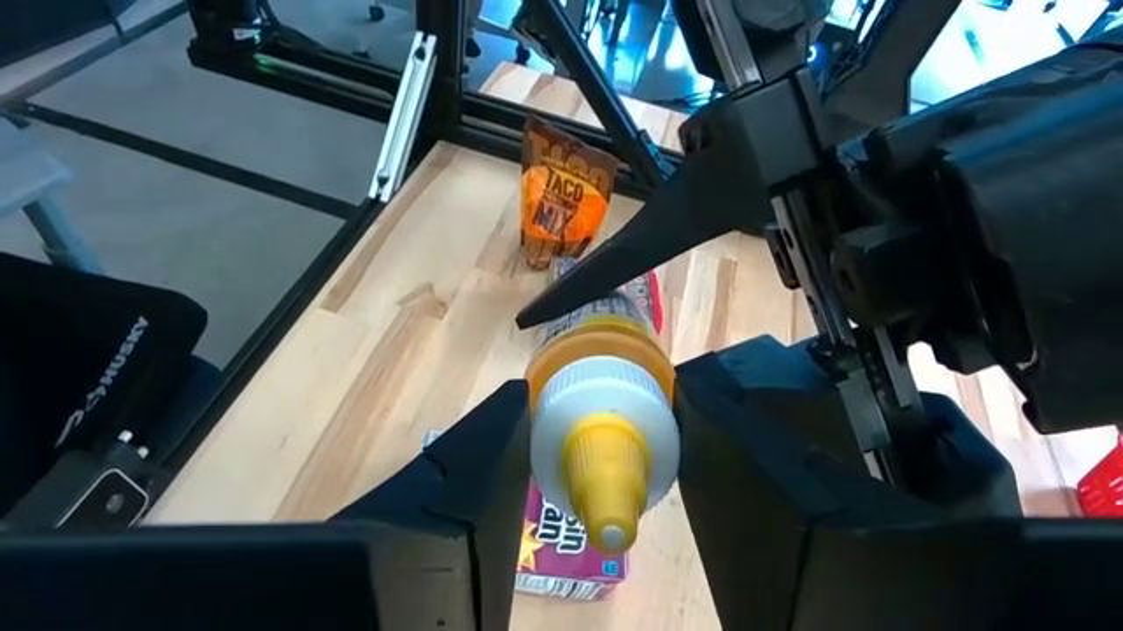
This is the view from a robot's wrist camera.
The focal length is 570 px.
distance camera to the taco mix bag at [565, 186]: 17.2 in
